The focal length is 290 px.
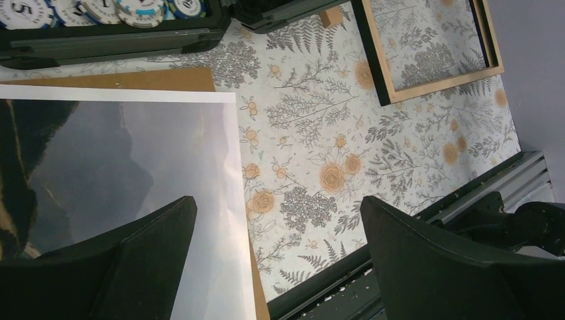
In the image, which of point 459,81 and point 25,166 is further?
point 459,81

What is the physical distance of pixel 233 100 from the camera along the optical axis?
336mm

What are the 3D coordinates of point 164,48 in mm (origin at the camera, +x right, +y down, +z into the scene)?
(-122, -118, 292)

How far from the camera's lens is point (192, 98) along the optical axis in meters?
0.32

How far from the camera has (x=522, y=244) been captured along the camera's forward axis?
417 millimetres

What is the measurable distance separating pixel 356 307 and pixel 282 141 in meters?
0.25

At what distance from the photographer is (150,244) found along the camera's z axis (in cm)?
9.6

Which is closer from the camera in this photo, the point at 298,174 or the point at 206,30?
the point at 206,30

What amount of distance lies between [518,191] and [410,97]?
0.37 meters

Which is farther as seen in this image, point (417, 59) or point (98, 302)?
point (417, 59)

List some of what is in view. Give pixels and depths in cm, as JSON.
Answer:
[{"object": "flowery cloth", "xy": [313, 133], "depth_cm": 38.6}, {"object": "black case", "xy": [114, 40], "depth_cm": 24.9}, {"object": "brown board", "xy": [133, 79], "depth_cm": 29.4}]

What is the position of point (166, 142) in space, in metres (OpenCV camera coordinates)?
(-0.124, -0.022, 0.302)

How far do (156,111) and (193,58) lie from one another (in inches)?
3.02

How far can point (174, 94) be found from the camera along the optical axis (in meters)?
0.31

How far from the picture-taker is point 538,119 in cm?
63.2

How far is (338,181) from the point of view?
1.305ft

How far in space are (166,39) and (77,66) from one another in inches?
3.63

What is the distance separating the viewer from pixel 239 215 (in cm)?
32.8
